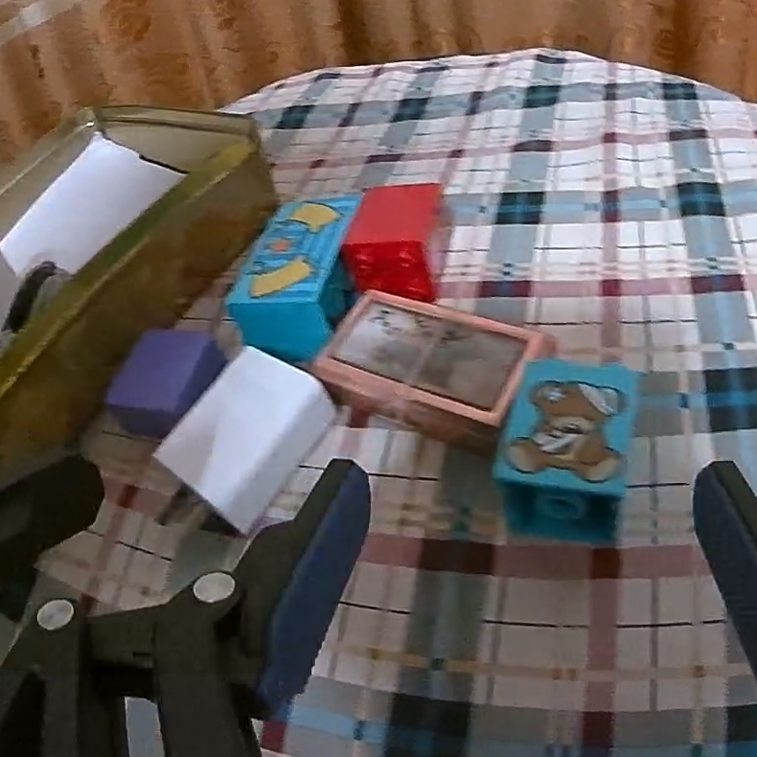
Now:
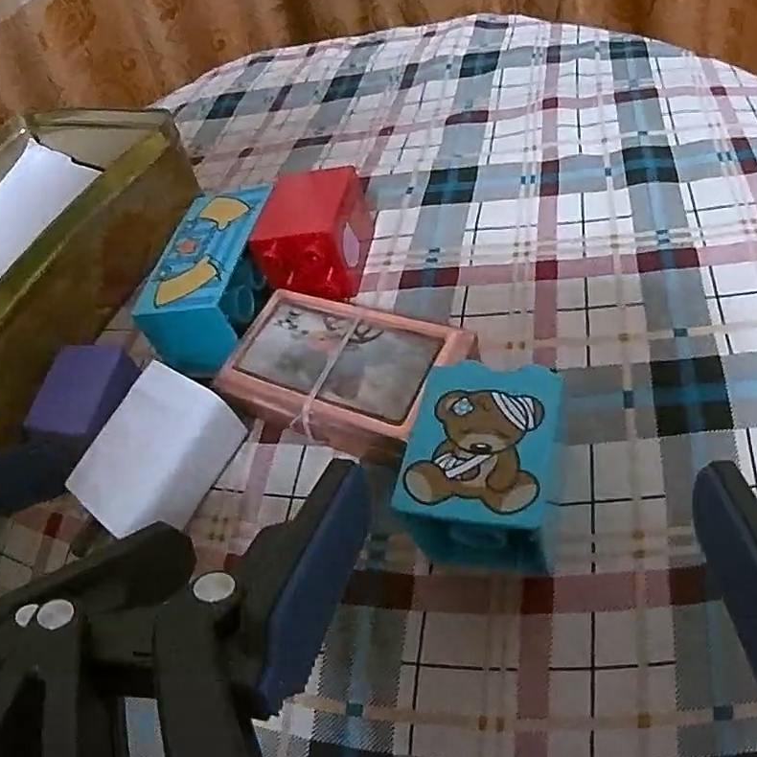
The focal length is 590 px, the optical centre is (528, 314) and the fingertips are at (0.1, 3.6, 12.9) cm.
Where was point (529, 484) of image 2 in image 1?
[613, 458]
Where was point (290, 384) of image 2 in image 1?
[386, 373]
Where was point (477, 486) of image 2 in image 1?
[570, 459]
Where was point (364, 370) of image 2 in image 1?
[455, 364]
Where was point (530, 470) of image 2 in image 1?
[614, 447]
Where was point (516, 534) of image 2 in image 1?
[599, 502]
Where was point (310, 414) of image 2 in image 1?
[404, 400]
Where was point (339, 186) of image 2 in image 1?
[428, 200]
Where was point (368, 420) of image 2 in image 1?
[461, 406]
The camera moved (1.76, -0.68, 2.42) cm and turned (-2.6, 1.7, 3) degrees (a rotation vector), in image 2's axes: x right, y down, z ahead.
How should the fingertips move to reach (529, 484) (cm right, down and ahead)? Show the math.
Match in image 1: (613, 458)
Lens distortion: small
With the camera's turn undone = (613, 458) rotated by (2.6, -1.7, -3) degrees = (601, 425)
Shift in x = 601 - 529 = 72 px
Pixels from centre = 601 - 528 = 73 px
Depth = (focal length * move right - pixels from centre * move ahead) / shift = (590 * 1.76 - 73 * 2.42) / 72 = (1038.4 - 176.66) / 72 = 861.74 / 72 = 12.0 cm
Right of the camera = (x - centre x) * depth / focal length = (529 - 528) * 12.0 / 590 = 0.0 cm
Down from the camera = (y - centre y) * depth / focal length = (484 - 314) * 12.0 / 590 = 3.5 cm
Offset = (right, down, depth) - fingertips = (0.0, 3.5, 12.0) - (0.1, 3.6, 12.9) = (-0.1, -0.1, -0.9) cm
Between the fingers? yes
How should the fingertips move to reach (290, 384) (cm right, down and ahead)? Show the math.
Match in image 1: (386, 373)
Lens distortion: too large to triangulate
Estimated depth ≈ 15.7 cm
Right of the camera ≈ -6.8 cm
Down from the camera ≈ 2.0 cm
Offset = (right, down, depth) - fingertips = (-6.8, 2.0, 15.7) - (0.1, 3.6, 12.9) = (-6.9, -1.6, 2.8) cm
Between the fingers? no
